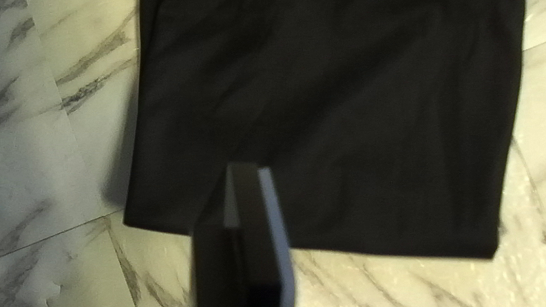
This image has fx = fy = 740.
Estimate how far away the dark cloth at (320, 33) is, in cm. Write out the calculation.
Real size ≈ 27.1 cm
Endpoints: (140, 33), (521, 33)
Apparent size = 521 - 140 = 381 px
Depth = focal length · real size / apparent size = 740 · 27.1 / 381 = 52.6 cm
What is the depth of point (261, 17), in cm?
55.0
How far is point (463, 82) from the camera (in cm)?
51.0
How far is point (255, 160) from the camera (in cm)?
54.0
